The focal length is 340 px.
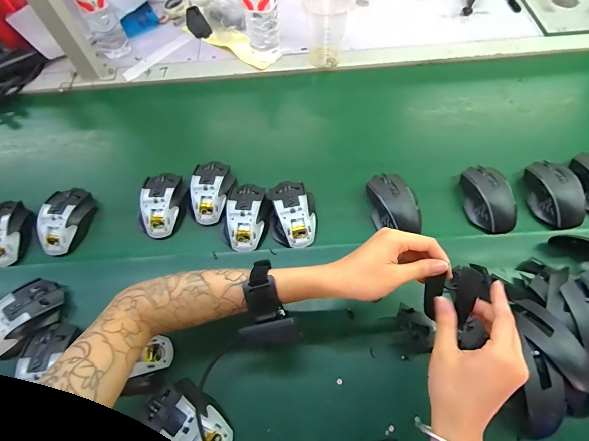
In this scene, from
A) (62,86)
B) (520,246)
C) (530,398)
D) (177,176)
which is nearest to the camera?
(530,398)

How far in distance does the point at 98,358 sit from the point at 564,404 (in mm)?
504

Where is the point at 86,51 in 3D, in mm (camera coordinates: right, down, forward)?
(-443, -359, 704)

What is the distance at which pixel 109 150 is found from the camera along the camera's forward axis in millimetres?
668

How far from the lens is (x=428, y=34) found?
2.498 feet

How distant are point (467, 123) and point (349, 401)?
531 mm

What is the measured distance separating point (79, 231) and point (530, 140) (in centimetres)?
79.4

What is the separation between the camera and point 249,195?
1.795 feet

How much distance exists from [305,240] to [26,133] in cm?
62.9

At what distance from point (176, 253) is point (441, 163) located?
0.482 metres

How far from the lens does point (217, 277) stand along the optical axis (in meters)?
0.374

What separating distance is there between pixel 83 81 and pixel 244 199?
0.502 m

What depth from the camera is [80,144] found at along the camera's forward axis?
2.183 ft

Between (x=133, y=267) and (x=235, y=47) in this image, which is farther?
(x=235, y=47)

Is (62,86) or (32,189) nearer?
(32,189)

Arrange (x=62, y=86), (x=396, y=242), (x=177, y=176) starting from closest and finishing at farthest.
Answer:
(x=396, y=242)
(x=177, y=176)
(x=62, y=86)

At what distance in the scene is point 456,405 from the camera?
31.0cm

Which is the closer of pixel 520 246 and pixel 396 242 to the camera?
pixel 396 242

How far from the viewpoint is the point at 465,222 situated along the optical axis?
547 millimetres

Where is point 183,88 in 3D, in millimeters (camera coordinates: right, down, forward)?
(-241, -287, 724)

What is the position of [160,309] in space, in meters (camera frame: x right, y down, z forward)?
(-0.147, 0.098, 0.365)

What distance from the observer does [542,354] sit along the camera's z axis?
0.408m

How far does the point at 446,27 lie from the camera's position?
765mm
